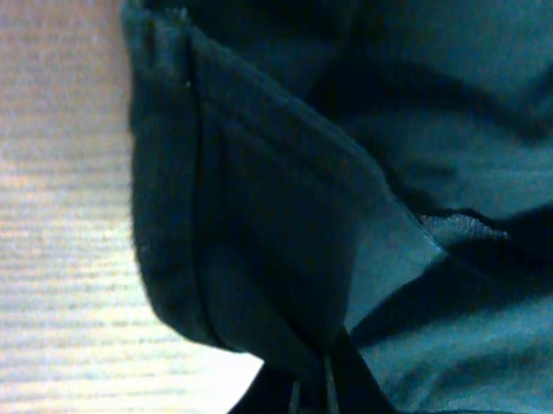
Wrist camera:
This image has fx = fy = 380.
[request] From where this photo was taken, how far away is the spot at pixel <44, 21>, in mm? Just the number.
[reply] 91
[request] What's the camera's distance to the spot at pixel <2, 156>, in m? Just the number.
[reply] 0.103
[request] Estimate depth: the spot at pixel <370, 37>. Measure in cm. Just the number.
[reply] 9.0
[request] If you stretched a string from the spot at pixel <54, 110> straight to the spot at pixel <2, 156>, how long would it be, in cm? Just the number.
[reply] 1.9
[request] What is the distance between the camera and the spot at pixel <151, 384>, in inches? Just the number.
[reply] 5.2
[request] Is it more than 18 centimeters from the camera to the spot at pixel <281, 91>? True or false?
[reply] False.
